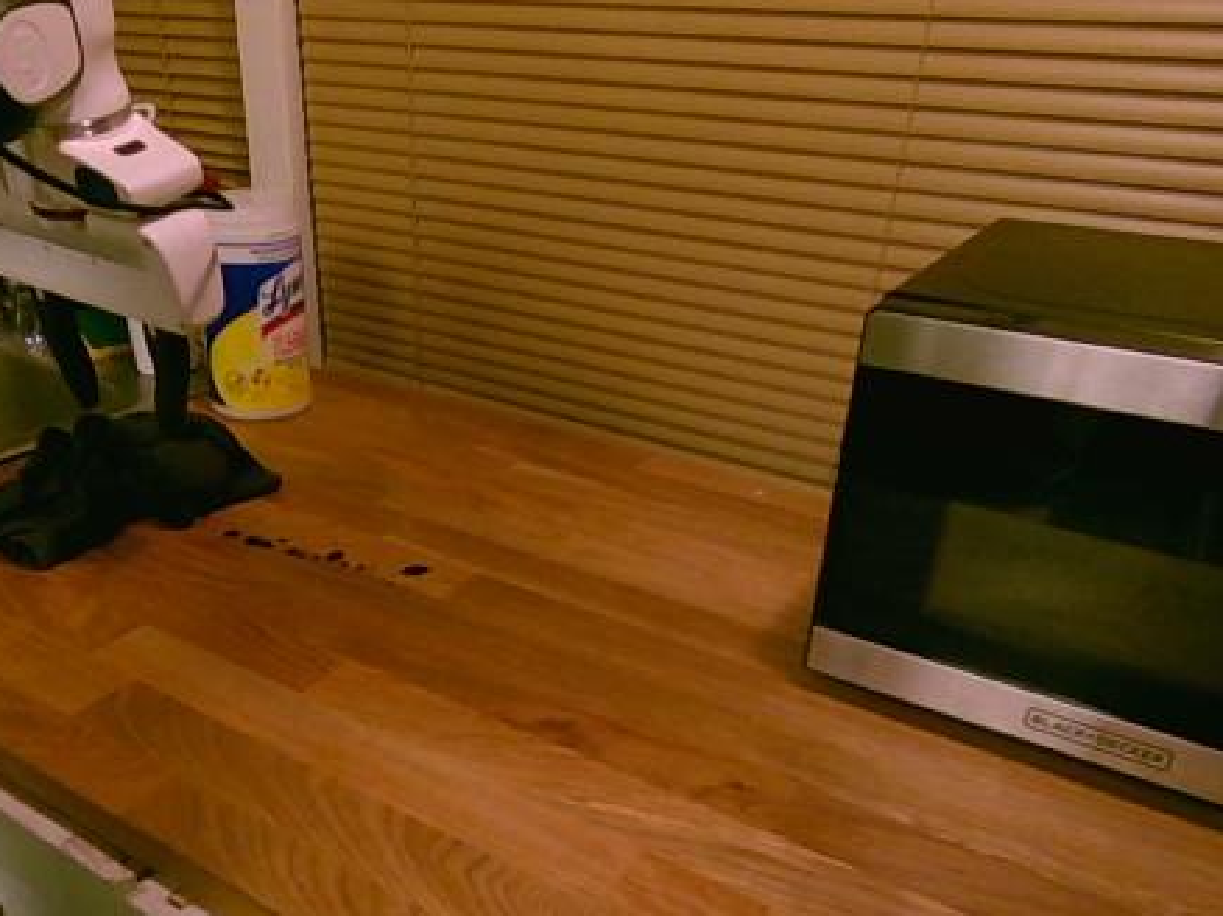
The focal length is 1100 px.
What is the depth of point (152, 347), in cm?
73.4
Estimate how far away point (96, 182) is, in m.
0.644
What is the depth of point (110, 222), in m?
0.663
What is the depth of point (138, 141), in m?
0.665
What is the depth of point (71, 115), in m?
0.639
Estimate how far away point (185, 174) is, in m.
0.662
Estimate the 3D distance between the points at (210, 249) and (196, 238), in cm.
1.3
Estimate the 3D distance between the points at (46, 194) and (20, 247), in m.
0.091
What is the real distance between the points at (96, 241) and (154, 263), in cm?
5.5
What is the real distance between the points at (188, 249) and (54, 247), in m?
0.113
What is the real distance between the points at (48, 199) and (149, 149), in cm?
6.8
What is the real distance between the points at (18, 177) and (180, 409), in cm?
17.6
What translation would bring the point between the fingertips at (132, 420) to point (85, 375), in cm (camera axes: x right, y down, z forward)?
-3.4, -3.3, -0.1
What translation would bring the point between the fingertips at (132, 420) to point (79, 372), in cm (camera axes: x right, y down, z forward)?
-3.7, -3.3, -0.7
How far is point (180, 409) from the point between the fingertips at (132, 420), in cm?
5.7
